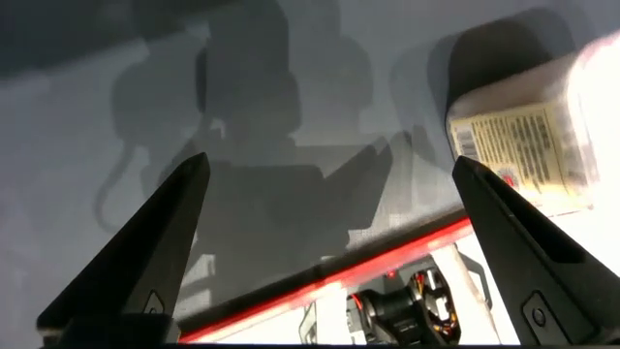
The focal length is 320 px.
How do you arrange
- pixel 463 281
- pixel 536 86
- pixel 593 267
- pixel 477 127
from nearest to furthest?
pixel 593 267 < pixel 536 86 < pixel 477 127 < pixel 463 281

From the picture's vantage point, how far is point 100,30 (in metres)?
0.147

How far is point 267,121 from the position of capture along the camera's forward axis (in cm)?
15.6

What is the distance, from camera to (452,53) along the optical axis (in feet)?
0.554

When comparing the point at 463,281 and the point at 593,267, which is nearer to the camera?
the point at 593,267

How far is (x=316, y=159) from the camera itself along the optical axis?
15.8 cm

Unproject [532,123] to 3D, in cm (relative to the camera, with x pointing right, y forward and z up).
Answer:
(8.2, 11.4, 1.9)

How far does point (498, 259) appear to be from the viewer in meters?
0.097

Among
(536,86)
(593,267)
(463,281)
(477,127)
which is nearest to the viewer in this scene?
(593,267)

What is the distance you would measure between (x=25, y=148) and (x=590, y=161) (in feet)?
0.724

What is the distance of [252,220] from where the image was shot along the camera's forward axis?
0.155m

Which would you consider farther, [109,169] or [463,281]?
[463,281]

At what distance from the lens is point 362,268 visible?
0.171 metres

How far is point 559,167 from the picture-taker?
0.355ft

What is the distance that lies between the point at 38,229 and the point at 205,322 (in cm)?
8.8

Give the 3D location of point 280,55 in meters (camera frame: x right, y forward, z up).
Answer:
(-0.013, 0.156, 0.059)

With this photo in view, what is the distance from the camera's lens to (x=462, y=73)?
0.171 meters

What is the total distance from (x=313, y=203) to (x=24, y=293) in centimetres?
13.8

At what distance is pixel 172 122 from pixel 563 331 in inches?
6.21

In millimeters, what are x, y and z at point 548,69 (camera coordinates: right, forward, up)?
(87, 112, 38)

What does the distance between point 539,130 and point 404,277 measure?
33.90 inches

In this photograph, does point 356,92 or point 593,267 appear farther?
point 356,92

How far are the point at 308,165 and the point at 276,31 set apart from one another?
0.067 m
